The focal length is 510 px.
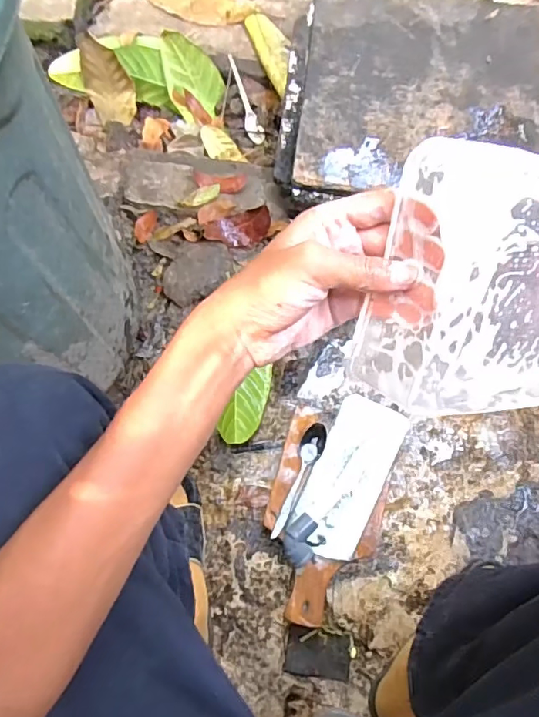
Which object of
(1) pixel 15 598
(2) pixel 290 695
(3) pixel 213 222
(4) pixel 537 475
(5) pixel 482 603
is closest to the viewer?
(1) pixel 15 598

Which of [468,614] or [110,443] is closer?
[110,443]

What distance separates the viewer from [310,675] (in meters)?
0.668

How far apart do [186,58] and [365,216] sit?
0.915 m

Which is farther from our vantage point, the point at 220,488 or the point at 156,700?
the point at 220,488

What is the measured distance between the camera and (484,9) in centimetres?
96.6

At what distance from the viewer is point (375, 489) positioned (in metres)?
0.733

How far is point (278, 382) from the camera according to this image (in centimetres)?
80.8

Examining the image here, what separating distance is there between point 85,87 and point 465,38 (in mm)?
727

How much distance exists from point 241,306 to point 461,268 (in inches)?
4.61

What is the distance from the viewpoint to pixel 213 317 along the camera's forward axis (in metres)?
0.292

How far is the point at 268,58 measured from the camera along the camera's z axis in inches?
40.24

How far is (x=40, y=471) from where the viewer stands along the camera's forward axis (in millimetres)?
304

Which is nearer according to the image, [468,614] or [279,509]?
[468,614]

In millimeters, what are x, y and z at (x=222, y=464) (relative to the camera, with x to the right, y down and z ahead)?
(-70, 162, 774)

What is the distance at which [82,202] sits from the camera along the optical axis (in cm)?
55.3

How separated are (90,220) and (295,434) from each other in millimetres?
394

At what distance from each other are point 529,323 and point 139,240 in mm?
721

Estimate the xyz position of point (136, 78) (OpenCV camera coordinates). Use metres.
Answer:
(-0.259, -0.548, 1.073)

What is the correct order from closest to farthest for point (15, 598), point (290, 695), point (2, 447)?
point (15, 598) → point (2, 447) → point (290, 695)

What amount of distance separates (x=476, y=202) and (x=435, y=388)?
0.106 m

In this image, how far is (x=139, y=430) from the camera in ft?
0.914

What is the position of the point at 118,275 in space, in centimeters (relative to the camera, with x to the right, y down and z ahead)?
(-19.4, -10.6, 69.1)
